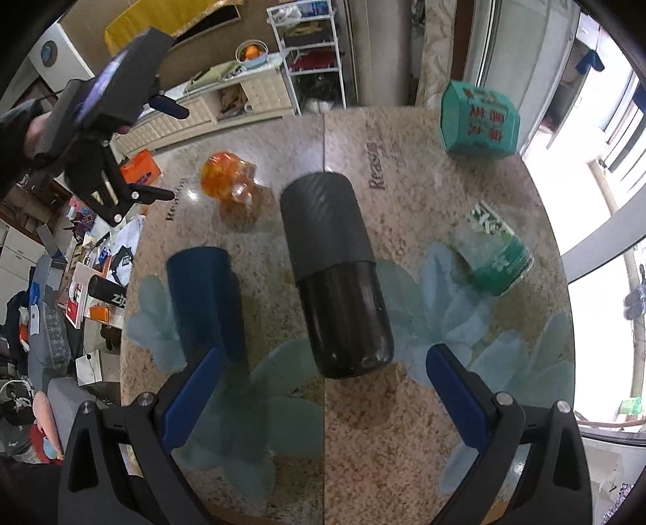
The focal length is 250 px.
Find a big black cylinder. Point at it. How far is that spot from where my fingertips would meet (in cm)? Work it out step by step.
Where the fingertips would meet: pixel (327, 343), depth: about 12.9 cm
Big black cylinder: pixel (328, 243), depth: about 19.5 cm
Forward = object depth - fingertip depth = 19.5 - 12.9 = 6.6 cm
Right of the fingertips: about 0.1 cm
Down from the fingertips: about -6.2 cm
Straight-line distance = sqrt(forward^2 + right^2 + down^2) = sqrt(6.6^2 + 0.1^2 + (-6.2)^2) = 9.1 cm
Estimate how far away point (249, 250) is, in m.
0.292
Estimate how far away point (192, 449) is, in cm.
22.2
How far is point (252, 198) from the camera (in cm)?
31.7
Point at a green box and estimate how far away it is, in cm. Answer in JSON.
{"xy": [479, 121], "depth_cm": 21.3}
